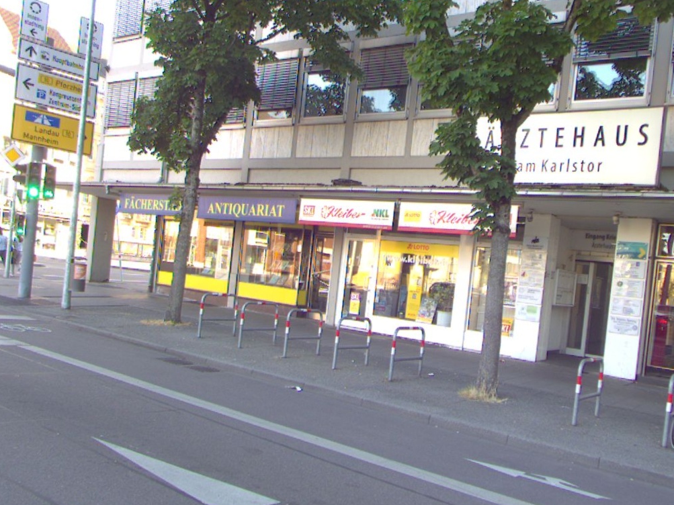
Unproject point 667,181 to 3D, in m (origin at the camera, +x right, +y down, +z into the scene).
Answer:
(6.09, -1.25, 12.02)

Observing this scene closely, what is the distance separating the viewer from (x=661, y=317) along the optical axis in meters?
12.9

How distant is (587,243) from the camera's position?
14872 millimetres

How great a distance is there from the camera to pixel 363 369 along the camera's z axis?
34.1 ft

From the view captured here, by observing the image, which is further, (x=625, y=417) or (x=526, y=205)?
(x=526, y=205)

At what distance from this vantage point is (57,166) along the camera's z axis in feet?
212

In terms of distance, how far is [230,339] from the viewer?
496 inches

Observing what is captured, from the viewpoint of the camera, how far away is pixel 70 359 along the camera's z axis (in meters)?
9.10

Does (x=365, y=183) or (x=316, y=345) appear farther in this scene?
(x=365, y=183)

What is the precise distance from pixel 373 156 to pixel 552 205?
17.4 ft

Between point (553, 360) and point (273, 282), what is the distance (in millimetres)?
8193

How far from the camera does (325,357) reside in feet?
37.3

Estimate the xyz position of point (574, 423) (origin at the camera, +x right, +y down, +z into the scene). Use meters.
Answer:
(2.92, 2.02, 7.95)

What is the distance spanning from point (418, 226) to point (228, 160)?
7860mm

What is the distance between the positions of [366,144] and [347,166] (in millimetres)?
739

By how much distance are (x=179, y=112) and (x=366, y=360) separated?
308 inches

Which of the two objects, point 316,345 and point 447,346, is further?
point 447,346

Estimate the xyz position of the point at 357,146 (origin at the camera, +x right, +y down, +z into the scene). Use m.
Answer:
(0.54, -2.50, 16.48)

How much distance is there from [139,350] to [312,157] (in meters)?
8.11

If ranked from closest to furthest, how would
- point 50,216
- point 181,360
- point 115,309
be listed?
point 181,360, point 115,309, point 50,216

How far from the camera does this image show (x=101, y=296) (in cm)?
1850

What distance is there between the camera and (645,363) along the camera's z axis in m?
12.3

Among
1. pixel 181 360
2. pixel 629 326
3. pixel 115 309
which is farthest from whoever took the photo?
pixel 115 309
